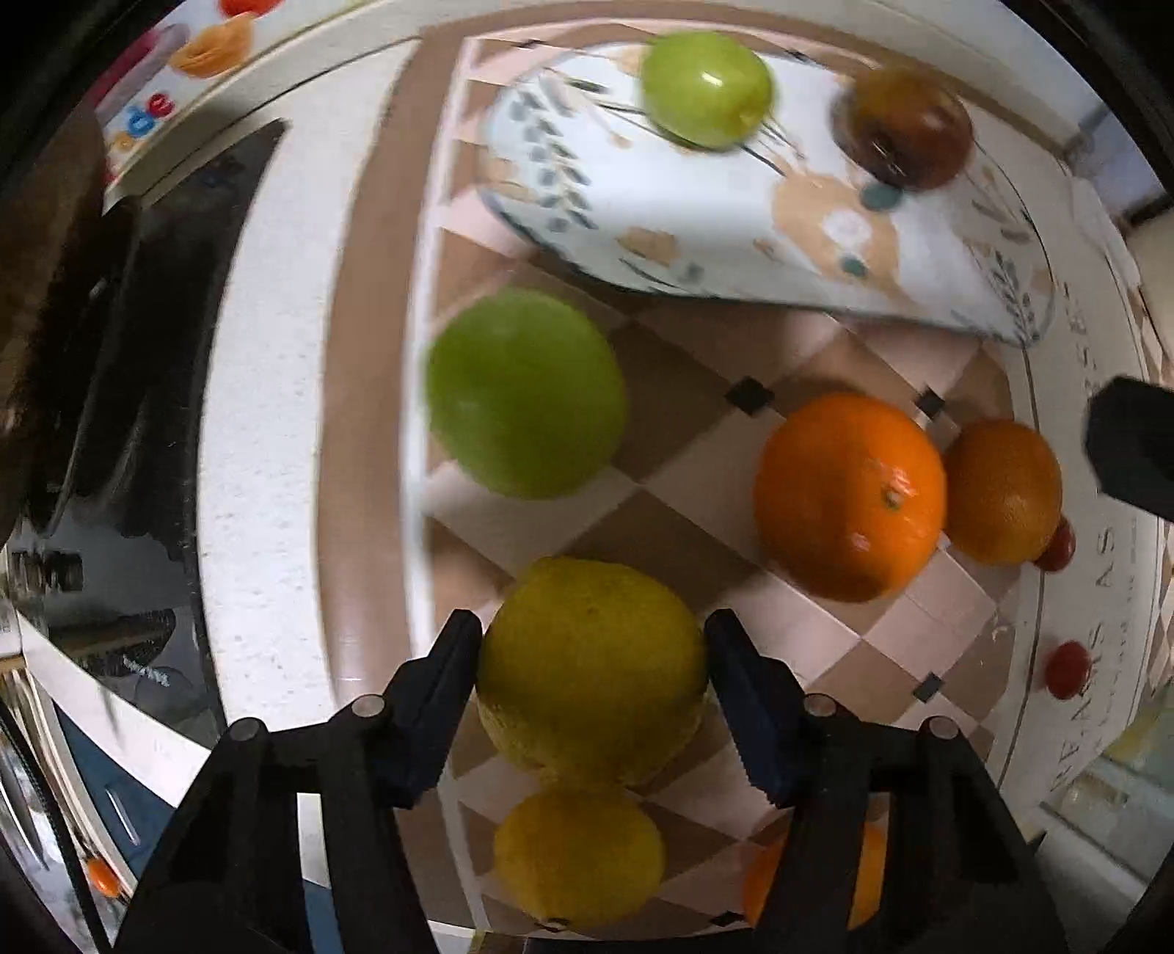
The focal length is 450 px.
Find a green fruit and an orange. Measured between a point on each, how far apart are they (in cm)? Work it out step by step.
Green fruit: pixel (527, 398), depth ~ 10.2 cm
Orange: pixel (850, 488), depth ~ 9.7 cm
Difference across the image ~ 8.1 cm
Depth difference = 10.2 - 9.7 = 0.5 cm
Total distance = sqrt(difference across the image**2 + depth difference**2) = sqrt(8.1**2 + 0.5**2) = 8.1 cm
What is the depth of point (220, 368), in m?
0.164
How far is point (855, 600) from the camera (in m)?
0.106
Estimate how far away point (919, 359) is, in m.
0.139
